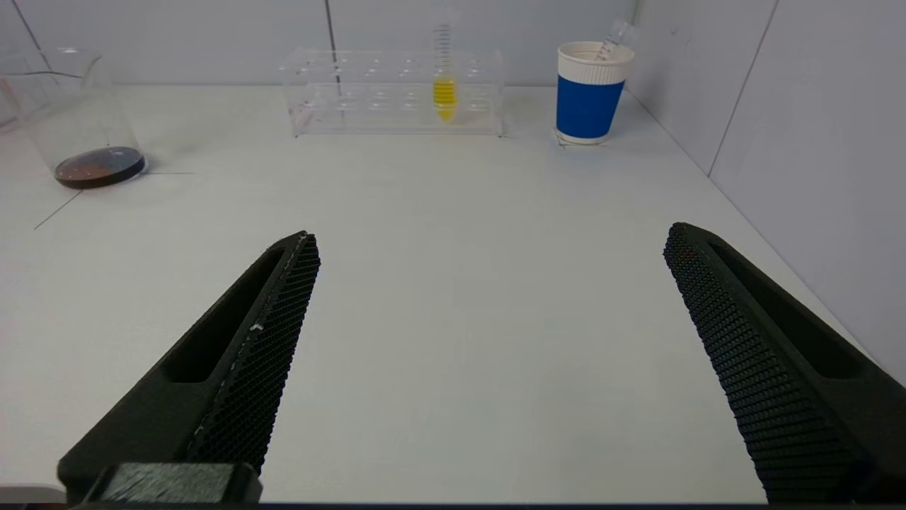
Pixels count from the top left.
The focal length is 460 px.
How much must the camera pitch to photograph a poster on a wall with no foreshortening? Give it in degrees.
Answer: 38
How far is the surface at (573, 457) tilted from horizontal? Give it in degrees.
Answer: 0
